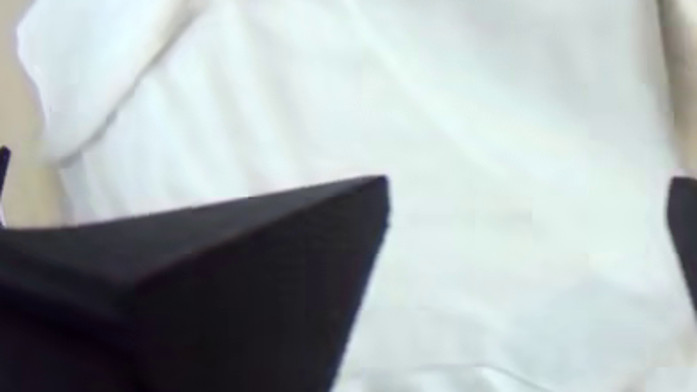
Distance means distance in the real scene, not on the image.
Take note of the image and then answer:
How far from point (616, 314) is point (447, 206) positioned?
88 mm

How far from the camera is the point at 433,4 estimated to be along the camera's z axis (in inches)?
9.05

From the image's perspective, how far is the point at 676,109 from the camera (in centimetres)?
18.6

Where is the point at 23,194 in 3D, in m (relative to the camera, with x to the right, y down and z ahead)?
(-0.416, 0.026, 0.699)

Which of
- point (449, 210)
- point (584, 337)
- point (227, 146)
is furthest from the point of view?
point (227, 146)

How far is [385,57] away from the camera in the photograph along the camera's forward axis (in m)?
0.253

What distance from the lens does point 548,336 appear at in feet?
0.846

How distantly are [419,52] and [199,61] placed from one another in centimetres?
17.3

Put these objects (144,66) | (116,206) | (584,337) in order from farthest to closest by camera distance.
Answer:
(116,206) → (144,66) → (584,337)

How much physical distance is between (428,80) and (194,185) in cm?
21.6

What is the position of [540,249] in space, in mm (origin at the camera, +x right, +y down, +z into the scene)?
(79, 24, 248)

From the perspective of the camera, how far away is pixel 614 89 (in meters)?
0.187

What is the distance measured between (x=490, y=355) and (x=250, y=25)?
8.16 inches

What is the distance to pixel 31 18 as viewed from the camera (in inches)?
20.76

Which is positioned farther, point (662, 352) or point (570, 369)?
point (570, 369)

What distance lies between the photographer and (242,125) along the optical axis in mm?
348

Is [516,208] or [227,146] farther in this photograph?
[227,146]

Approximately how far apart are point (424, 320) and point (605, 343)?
9.1 cm

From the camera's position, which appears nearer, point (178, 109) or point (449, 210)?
point (449, 210)

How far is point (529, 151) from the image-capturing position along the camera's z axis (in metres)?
0.218

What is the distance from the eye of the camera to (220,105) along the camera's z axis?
356 millimetres

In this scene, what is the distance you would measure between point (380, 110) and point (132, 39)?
0.719 feet

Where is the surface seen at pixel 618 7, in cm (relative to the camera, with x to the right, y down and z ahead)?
(8.8, -6.1, 17.9)
